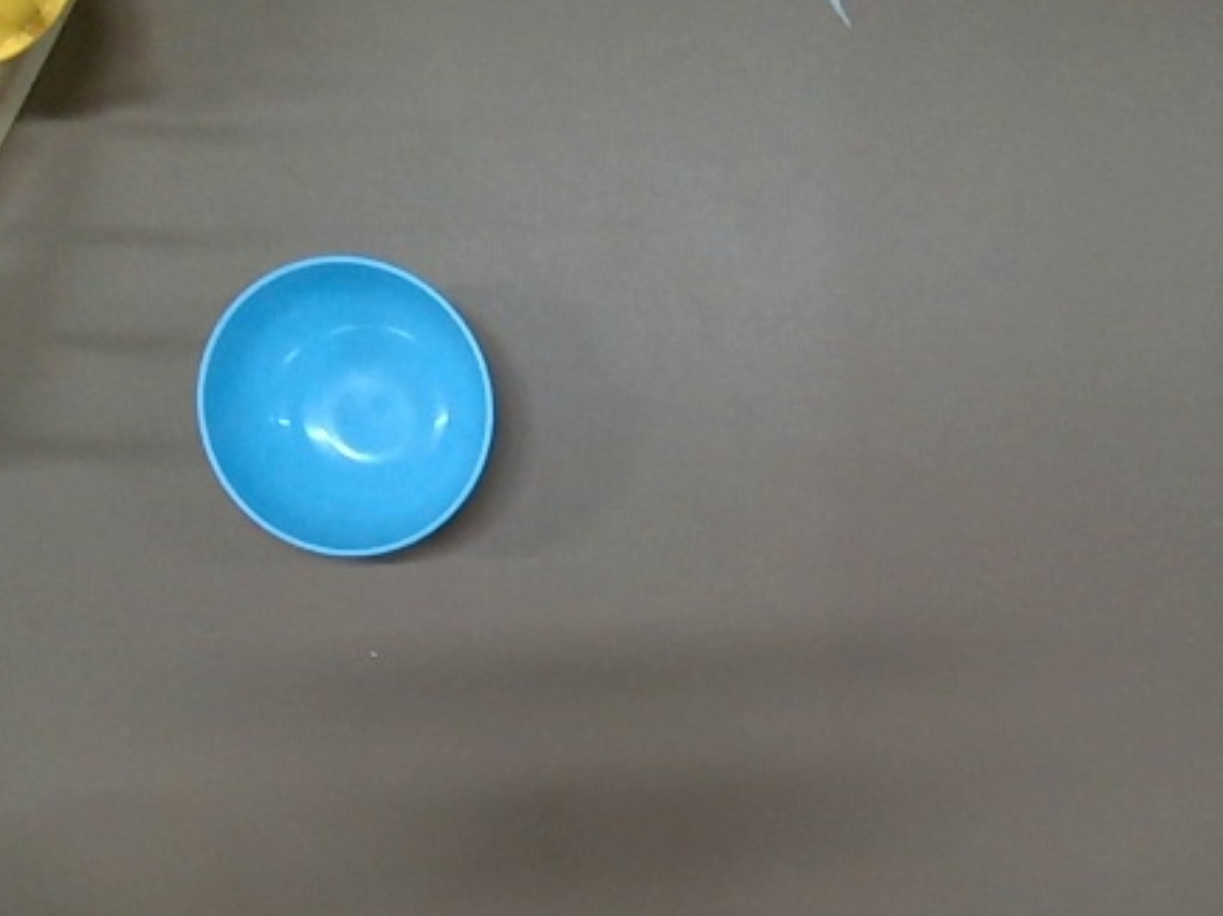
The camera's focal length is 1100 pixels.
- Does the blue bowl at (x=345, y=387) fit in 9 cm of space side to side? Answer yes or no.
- No
